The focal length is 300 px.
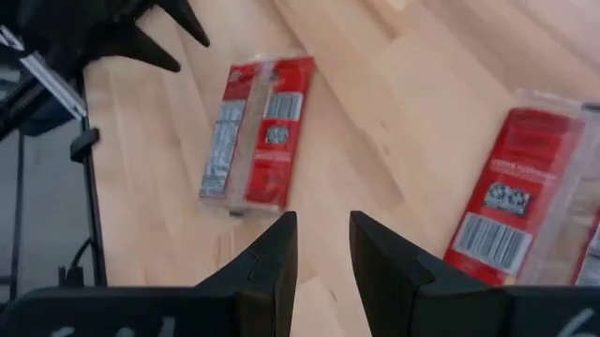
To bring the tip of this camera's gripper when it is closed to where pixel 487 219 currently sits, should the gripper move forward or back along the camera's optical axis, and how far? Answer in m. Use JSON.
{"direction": "forward", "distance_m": 0.096}

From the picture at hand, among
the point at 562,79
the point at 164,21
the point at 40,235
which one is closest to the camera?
the point at 562,79

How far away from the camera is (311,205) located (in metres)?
0.28

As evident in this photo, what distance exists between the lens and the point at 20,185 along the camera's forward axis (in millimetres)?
2105

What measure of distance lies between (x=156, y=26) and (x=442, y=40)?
423mm

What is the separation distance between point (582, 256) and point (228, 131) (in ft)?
0.99

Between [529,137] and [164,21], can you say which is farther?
[164,21]

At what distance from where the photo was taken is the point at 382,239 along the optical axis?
8.1 centimetres

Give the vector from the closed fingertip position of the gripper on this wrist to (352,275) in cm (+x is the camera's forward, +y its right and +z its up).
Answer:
(13.4, 3.3, -6.5)

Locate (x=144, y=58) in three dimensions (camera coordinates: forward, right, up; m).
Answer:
(0.294, -0.149, 0.110)

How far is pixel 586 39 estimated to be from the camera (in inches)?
8.84

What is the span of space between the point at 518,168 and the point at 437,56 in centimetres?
12.1

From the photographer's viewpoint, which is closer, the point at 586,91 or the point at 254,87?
the point at 586,91

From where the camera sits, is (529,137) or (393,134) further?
(393,134)

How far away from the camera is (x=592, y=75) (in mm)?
217

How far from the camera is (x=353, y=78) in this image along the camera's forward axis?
0.30 metres

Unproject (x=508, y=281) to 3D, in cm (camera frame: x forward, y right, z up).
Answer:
(19.0, 13.3, -7.0)

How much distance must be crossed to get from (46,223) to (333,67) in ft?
7.40

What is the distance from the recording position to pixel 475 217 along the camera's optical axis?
0.686ft

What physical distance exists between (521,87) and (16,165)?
2.99 m

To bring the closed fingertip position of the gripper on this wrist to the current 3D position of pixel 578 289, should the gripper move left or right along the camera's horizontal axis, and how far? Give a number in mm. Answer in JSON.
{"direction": "right", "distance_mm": 23}

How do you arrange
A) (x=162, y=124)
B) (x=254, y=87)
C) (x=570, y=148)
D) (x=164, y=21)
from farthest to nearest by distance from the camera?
1. (x=164, y=21)
2. (x=162, y=124)
3. (x=254, y=87)
4. (x=570, y=148)

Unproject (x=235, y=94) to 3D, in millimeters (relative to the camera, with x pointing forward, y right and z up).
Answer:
(342, -69, 87)

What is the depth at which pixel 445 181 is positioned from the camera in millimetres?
235

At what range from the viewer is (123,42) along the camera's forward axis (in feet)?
0.92

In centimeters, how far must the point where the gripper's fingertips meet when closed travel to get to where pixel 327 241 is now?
15.6

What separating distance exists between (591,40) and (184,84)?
0.41 meters
